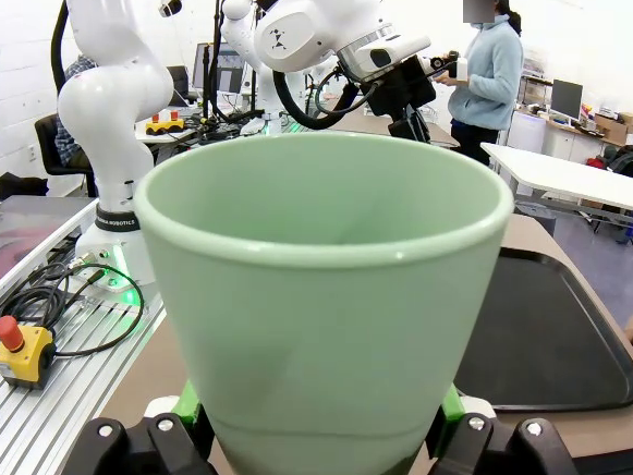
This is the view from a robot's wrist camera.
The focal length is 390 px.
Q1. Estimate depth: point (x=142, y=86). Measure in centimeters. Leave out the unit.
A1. 58.2

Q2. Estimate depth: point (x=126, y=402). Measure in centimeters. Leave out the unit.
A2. 30.7

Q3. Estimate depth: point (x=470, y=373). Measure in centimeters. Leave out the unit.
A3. 36.4

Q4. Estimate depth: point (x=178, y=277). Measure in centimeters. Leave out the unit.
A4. 6.2

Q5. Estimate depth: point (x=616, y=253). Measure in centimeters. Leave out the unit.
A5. 266.5

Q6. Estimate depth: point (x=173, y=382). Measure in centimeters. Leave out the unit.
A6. 33.7

